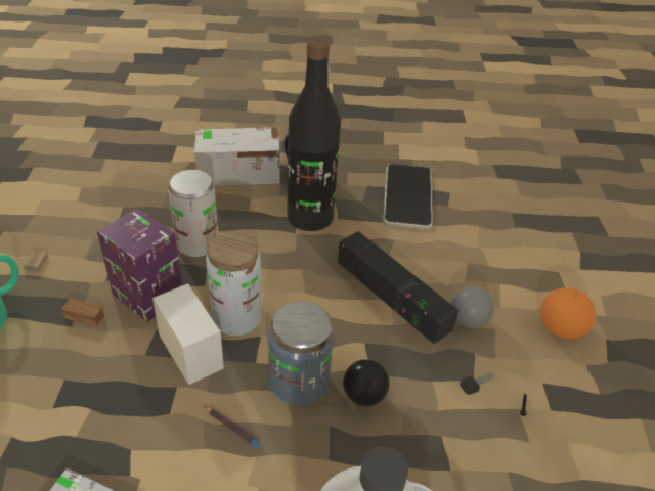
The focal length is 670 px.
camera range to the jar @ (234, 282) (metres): 0.82
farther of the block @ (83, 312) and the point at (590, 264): point at (590, 264)
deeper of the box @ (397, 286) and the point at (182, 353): box @ (397, 286)
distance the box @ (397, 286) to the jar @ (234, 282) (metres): 0.23
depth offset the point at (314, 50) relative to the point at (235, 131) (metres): -0.26
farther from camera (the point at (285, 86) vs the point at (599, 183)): point at (285, 86)
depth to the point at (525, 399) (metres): 0.85
